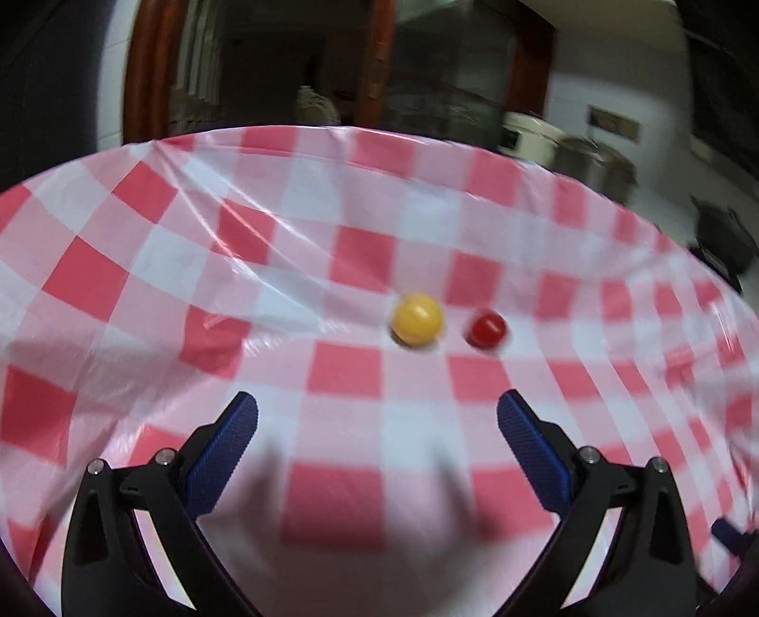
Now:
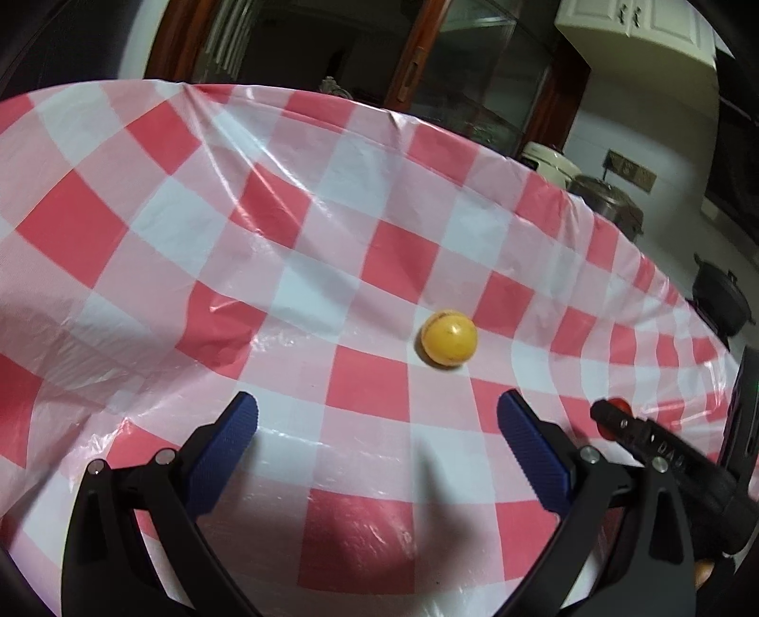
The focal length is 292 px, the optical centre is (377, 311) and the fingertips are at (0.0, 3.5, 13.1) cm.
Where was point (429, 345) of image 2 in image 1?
[399, 329]
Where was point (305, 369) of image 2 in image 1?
[289, 365]
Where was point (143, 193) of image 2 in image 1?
[136, 243]
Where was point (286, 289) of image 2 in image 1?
[265, 300]
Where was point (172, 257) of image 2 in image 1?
[167, 289]
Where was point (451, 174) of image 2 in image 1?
[395, 170]
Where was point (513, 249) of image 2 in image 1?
[472, 227]
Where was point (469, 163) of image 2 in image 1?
[410, 155]
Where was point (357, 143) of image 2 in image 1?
[307, 161]
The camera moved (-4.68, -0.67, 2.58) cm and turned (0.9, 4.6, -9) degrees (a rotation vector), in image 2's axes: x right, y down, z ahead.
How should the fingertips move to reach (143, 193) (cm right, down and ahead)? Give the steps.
Match in image 1: (136, 243)
Lens distortion: too large to triangulate
Estimated depth: about 12.7 cm
Right of the camera: about -14.7 cm
Down from the camera: about -7.4 cm
From the fingertips = (right, down, depth) - fingertips = (-14.7, -7.4, 12.7) - (0.0, 3.5, 13.1) = (-14.7, -10.9, -0.4) cm
Would closing now pinch that exact spot? no
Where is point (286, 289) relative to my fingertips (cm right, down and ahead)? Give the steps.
Match in image 1: (265, 300)
Lens distortion: too large to triangulate
Estimated depth: about 20.7 cm
Right of the camera: about -6.7 cm
Down from the camera: about -1.6 cm
From the fingertips = (right, down, depth) - fingertips = (-6.7, -1.6, 20.7) - (0.0, 3.5, 13.1) = (-6.7, -5.1, 7.6) cm
Would closing now pinch that exact spot? no
